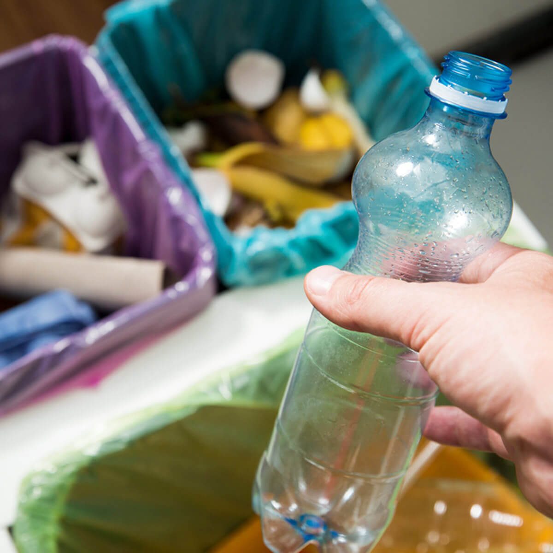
**How far away does the blue bottle neck sit from the point where this was shot? Measure in m. Just the number.**
0.391

**depth from camera for the bottle cap ring
Measure in m. Just the number.**
0.365

**How long is the bottle cap ring please? Measure in m. Just the number.**
0.030

